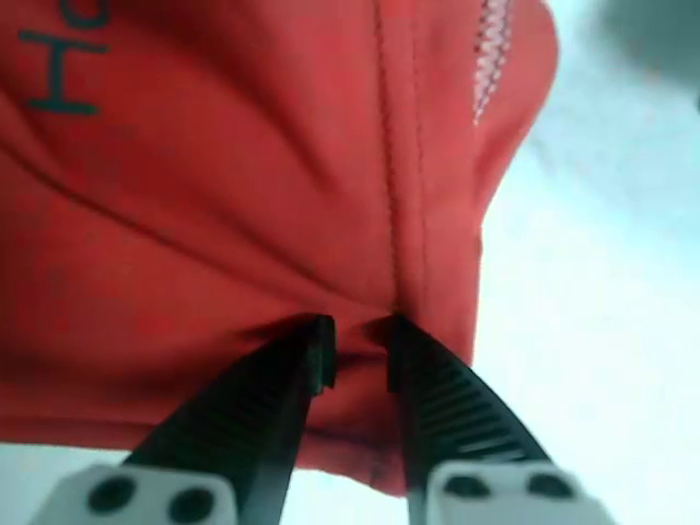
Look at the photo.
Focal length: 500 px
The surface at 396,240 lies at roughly 121 mm from the camera.
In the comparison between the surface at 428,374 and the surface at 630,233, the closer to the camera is the surface at 428,374.
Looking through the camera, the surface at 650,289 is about 140 mm away.
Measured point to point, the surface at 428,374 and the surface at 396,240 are 33 mm apart.
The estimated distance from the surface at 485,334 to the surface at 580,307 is 27 mm.
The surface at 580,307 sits 141 mm from the camera.
